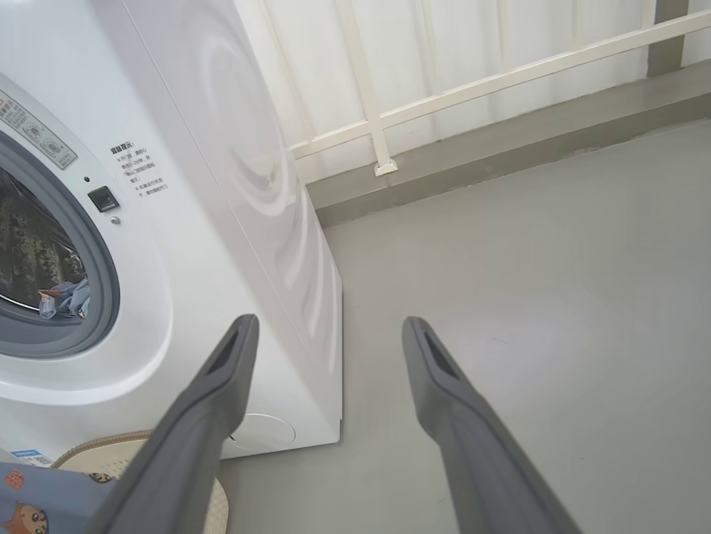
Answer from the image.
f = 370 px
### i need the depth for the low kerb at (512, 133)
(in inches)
~39.2 in.

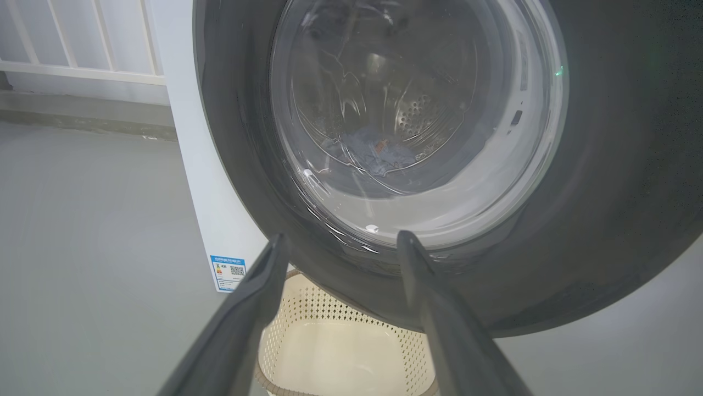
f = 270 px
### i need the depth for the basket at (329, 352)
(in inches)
~19.6 in.

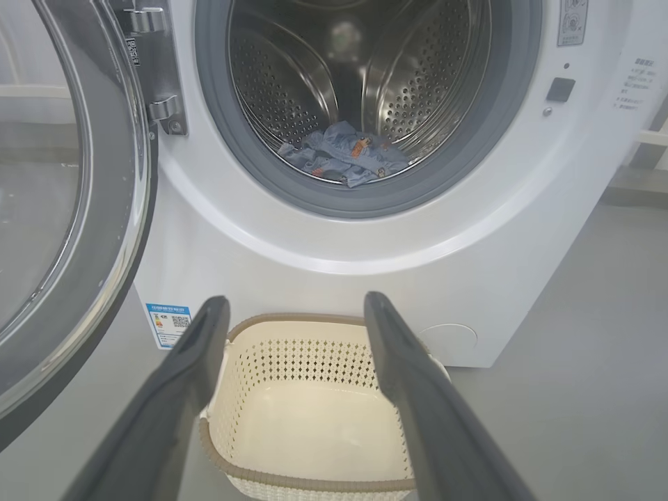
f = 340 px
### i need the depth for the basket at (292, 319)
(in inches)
~18.8 in.

